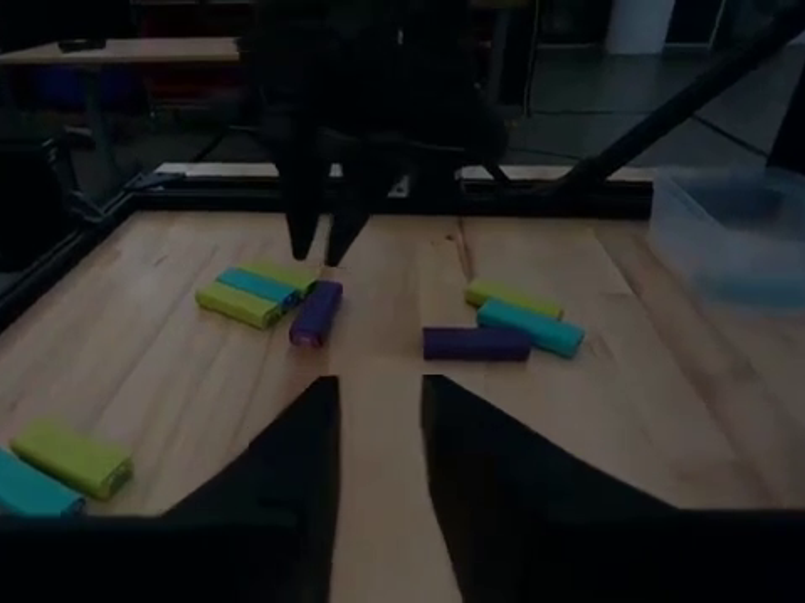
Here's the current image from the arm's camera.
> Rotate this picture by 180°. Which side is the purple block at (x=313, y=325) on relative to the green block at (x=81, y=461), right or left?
left
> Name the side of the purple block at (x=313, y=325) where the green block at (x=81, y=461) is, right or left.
left
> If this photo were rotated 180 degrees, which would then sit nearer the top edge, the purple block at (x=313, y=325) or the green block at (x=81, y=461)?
the green block
